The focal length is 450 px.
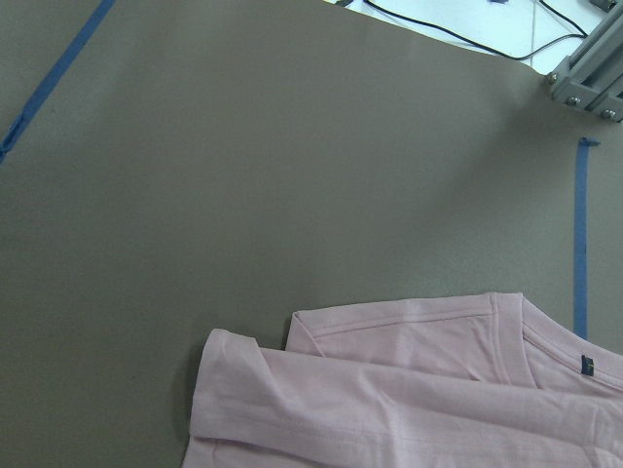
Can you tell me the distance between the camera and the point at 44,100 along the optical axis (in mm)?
308

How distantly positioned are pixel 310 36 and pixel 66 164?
0.700ft

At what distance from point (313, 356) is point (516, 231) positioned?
0.176m

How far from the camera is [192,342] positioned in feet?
0.854

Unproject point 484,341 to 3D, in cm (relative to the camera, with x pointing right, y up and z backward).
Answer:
(10.9, -6.7, -28.7)

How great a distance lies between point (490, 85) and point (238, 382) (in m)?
0.316

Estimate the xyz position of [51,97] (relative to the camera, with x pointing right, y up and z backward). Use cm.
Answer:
(-17.9, 9.5, -31.0)

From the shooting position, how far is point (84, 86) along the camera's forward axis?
0.318 m

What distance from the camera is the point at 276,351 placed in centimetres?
26.2

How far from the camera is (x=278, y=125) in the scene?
333 millimetres

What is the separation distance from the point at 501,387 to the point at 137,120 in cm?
29.5

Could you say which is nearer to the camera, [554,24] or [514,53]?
[514,53]

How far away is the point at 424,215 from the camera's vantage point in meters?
0.321

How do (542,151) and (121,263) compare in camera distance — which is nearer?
(121,263)

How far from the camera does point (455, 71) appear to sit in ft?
1.266

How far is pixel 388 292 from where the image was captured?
29.3 cm

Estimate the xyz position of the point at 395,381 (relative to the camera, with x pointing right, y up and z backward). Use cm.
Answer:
(4.9, -8.5, -26.5)

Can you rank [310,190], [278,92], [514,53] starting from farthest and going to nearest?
1. [514,53]
2. [278,92]
3. [310,190]

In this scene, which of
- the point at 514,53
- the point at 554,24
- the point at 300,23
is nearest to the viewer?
the point at 300,23

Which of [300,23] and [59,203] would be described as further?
[300,23]

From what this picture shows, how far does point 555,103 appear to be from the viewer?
1.276 ft

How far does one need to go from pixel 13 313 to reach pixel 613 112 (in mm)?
463

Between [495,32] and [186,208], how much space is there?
19.36 inches
